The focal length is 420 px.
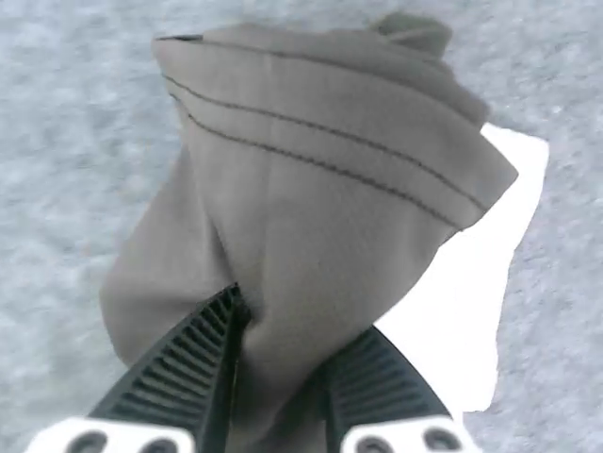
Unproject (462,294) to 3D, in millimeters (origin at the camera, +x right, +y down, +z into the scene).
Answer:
(79, 35, 222)

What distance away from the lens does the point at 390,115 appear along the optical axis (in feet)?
0.362

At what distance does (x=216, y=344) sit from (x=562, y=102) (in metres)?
0.260

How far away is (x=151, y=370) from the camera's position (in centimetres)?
9.2

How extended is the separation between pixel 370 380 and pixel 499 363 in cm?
20.0

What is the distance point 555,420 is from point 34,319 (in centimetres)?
30.4

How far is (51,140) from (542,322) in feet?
0.965

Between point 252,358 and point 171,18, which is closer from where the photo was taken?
point 252,358

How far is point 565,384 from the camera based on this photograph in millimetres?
266

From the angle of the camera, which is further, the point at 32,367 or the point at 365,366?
the point at 32,367

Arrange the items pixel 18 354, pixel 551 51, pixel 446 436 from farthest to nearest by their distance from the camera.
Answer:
pixel 551 51
pixel 18 354
pixel 446 436

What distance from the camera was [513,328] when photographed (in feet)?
0.849

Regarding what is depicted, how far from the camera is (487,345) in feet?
0.726

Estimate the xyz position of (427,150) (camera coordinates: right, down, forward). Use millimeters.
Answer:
(31, -20, 112)

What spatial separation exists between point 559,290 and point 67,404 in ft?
0.936

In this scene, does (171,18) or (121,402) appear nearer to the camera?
(121,402)

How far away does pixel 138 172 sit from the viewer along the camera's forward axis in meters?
0.220

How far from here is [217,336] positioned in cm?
10.5

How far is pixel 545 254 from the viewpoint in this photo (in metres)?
0.262

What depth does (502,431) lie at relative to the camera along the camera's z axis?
25.9 cm

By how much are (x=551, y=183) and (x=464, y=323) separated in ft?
0.361

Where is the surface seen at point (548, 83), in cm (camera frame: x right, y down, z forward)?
(14.5, -8.7, 26.0)

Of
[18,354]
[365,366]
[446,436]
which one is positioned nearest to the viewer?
[446,436]
